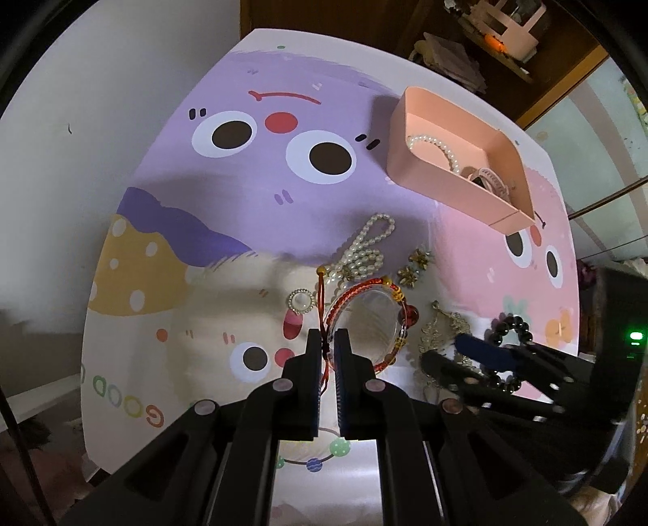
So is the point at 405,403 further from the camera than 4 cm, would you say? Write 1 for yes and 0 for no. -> 1
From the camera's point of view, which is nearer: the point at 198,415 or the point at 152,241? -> the point at 198,415
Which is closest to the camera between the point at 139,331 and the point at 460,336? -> the point at 139,331
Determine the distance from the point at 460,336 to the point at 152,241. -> 26.6 cm
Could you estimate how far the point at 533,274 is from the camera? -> 24.1 cm
